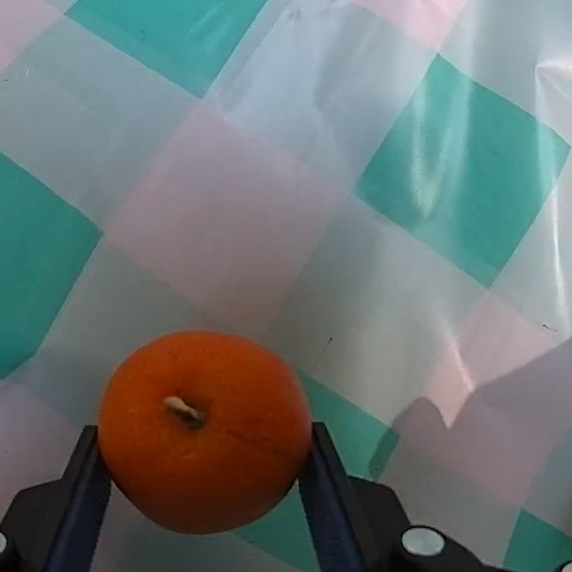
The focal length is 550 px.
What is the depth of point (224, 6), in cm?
16.3
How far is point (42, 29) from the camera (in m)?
0.158
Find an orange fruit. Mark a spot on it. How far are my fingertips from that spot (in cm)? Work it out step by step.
Where the fingertips would meet: at (206, 447), depth ≈ 13.1 cm
Orange fruit: at (202, 421), depth ≈ 9.9 cm
Ahead = object depth - fingertip depth = 9.9 - 13.1 = -3.2 cm
Right of the fingertips ≈ -0.1 cm
Down from the fingertips ≈ -1.3 cm
Distance = √(ahead² + right² + down²) = √((-3.2)² + (-0.1)² + (-1.3)²) = 3.5 cm
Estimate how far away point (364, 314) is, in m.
0.170
